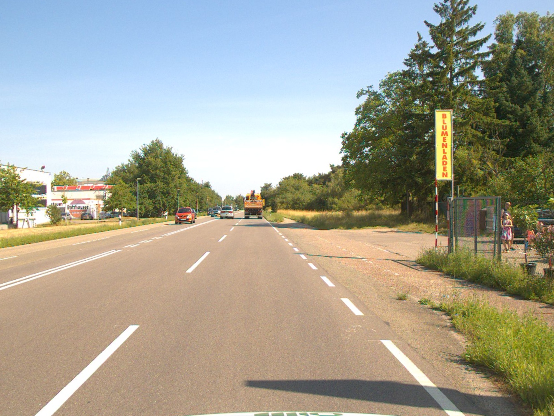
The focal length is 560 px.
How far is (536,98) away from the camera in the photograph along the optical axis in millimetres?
46546

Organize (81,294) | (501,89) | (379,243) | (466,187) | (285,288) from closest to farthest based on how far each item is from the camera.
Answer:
(81,294)
(285,288)
(379,243)
(466,187)
(501,89)

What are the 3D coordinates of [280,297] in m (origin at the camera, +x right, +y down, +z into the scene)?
(0.07, 1.46, 9.57)

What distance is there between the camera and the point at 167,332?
6.80m

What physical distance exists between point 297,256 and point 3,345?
465 inches

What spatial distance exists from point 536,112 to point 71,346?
46912 mm

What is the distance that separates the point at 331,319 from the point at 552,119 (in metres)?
48.2

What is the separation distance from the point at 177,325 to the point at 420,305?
4203 millimetres

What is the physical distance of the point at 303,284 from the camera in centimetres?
1116

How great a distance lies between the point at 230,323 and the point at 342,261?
983 centimetres

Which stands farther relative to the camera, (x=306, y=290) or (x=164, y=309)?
(x=306, y=290)

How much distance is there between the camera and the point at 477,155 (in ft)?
130

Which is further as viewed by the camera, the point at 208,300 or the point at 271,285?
the point at 271,285

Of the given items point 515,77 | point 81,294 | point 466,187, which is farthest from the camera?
point 515,77

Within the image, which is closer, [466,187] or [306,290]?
[306,290]

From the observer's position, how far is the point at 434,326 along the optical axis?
24.7 feet

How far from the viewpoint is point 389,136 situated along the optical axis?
42714mm

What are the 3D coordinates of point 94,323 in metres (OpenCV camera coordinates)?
(-2.41, 1.45, 7.37)

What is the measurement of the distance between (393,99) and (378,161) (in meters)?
6.34

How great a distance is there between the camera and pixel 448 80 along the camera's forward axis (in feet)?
137

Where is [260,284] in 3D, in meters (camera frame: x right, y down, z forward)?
(-0.33, 1.46, 11.15)

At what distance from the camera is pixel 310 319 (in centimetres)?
765

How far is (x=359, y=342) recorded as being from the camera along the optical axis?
252 inches
